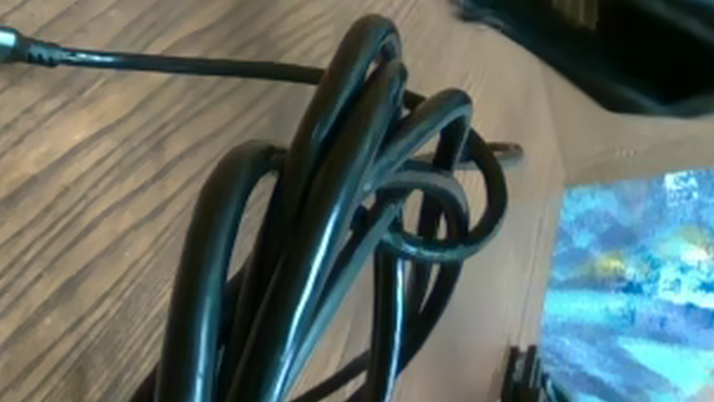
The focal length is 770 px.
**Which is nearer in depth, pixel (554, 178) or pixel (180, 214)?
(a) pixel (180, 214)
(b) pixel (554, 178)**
(a) pixel (180, 214)

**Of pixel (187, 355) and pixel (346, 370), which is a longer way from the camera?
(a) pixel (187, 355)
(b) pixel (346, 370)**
(b) pixel (346, 370)

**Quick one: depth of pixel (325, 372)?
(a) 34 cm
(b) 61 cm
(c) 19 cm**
(a) 34 cm

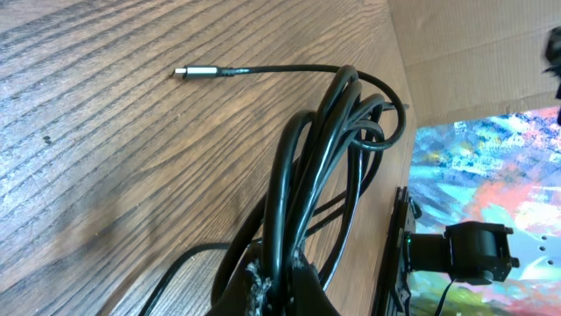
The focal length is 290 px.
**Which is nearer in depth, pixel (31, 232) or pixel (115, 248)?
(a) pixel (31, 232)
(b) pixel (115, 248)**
(a) pixel (31, 232)

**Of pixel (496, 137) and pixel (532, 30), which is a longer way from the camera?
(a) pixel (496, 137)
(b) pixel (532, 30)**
(a) pixel (496, 137)

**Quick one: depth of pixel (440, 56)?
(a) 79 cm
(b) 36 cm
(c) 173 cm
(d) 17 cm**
(a) 79 cm

